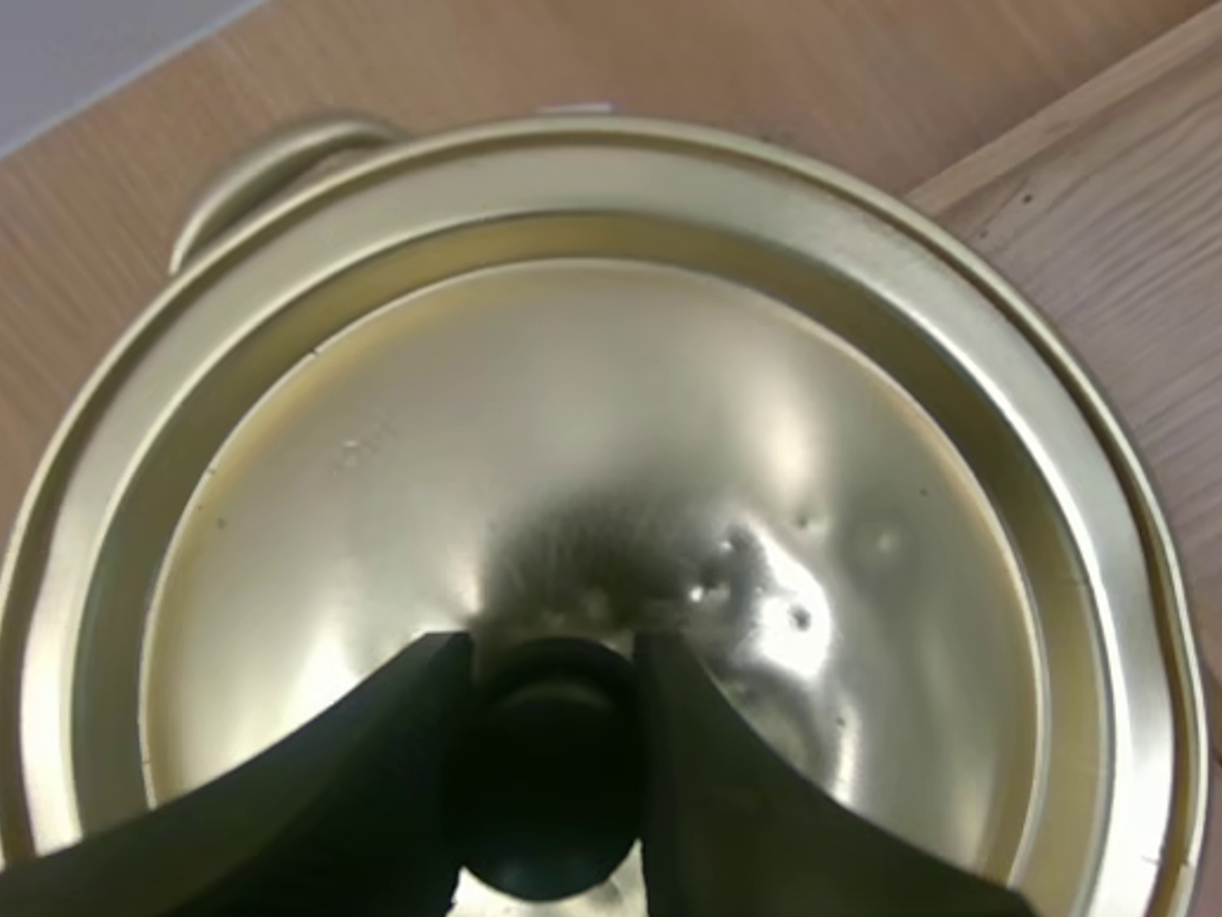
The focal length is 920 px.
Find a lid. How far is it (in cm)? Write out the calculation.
Position in the image: (559, 374)
Endpoints: (49, 457), (1179, 598)
Size in the image = √((1179 − 49)² + (598 − 457)²) = 1139 px
Physical size ≈ 16.4 cm
Distance = focal length × physical size ÷ size in the image = 920 × 16.4 ÷ 1139 = 13.2 cm
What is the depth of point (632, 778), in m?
0.107
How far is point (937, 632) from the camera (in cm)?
13.9
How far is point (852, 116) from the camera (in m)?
0.246
